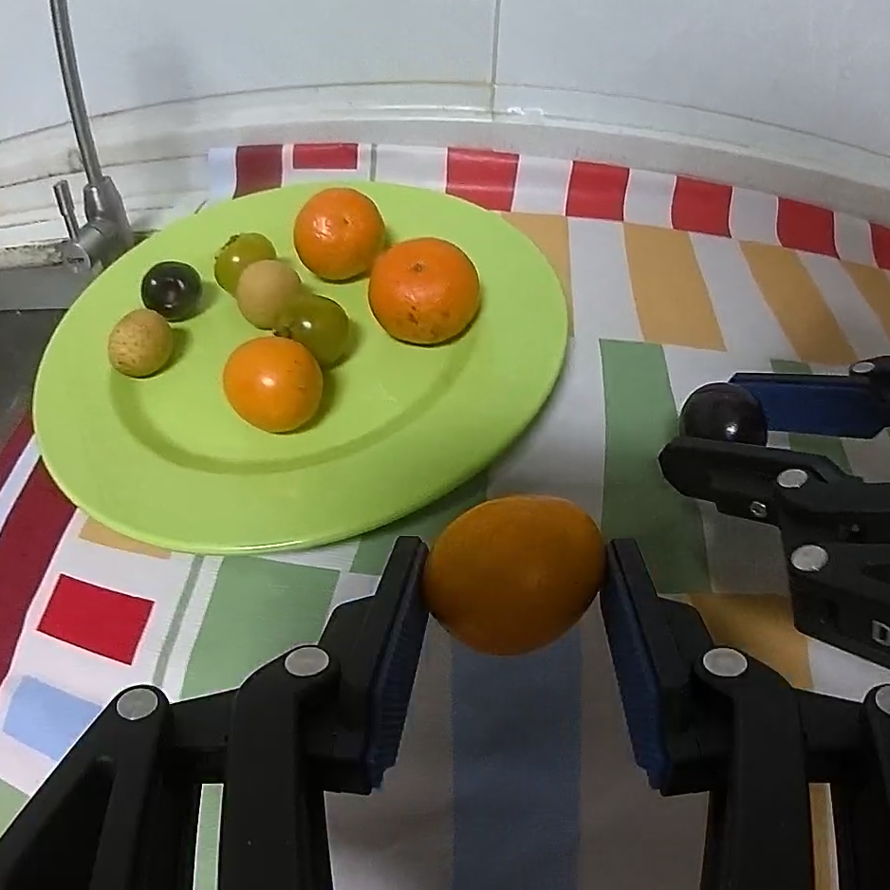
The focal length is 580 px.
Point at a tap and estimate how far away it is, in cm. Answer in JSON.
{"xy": [102, 209], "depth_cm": 25.3}
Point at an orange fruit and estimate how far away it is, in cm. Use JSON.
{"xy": [514, 575], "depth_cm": 10.2}
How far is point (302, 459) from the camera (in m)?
0.179
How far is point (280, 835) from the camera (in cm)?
4.7
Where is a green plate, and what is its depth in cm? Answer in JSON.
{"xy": [161, 445], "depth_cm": 17.4}
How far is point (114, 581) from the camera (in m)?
0.144
